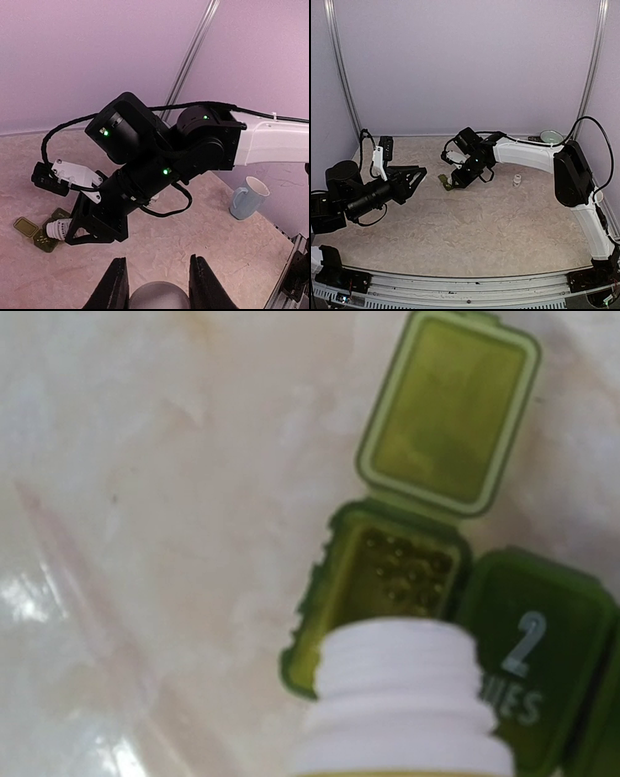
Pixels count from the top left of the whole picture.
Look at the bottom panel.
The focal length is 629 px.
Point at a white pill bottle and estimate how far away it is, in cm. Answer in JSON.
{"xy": [394, 721], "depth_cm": 7.9}
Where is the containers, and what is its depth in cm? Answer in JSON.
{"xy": [543, 671], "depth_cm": 11.3}
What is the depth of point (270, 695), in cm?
14.2
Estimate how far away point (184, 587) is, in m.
0.146
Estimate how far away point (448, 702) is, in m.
0.084
